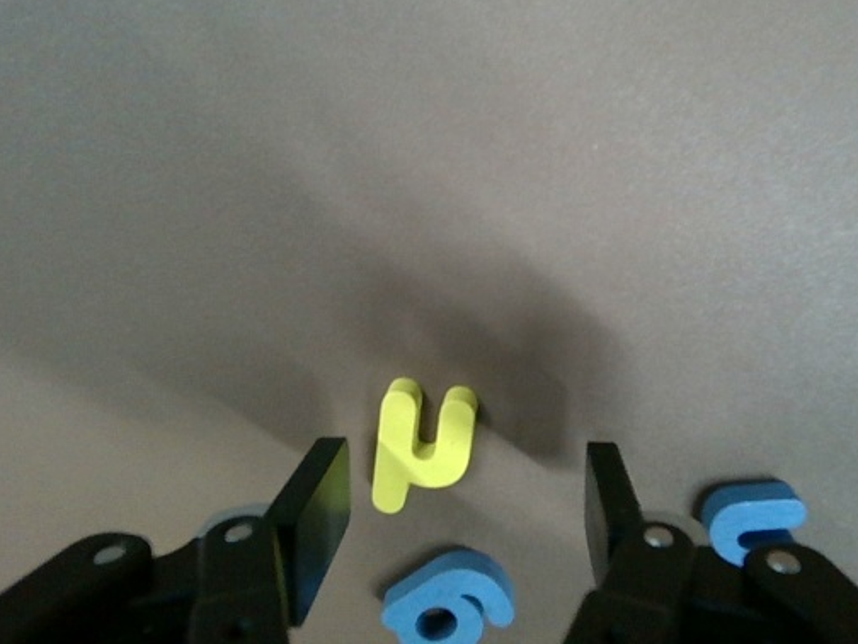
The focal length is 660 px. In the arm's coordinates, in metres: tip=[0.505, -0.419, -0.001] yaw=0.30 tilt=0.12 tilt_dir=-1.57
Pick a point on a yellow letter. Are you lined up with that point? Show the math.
Yellow letter: pixel (406, 464)
Spot straight below the gripper: (468, 476)
Gap right in the image ~ -0.014 m
Gap up in the image ~ 0.008 m
Image right, in the arm's axes = (cos(yaw), sin(yaw)) = (cos(0.30), sin(0.30)) = (0.955, 0.296)
Image up, in the arm's axes = (-sin(yaw), cos(yaw)) = (-0.296, 0.955)
Move = gap right * image right + gap up * image up = -0.014 * (0.955, 0.296) + 0.008 * (-0.296, 0.955) = (-0.016, 0.003) m
Target = tip + move = (0.505, -0.419) + (-0.016, 0.003) = (0.489, -0.416) m
Length of the move = sqrt((-0.016)**2 + 0.003**2) = 0.016 m
Lined up (within 0.02 m)? 0.016 < 0.02, so yes
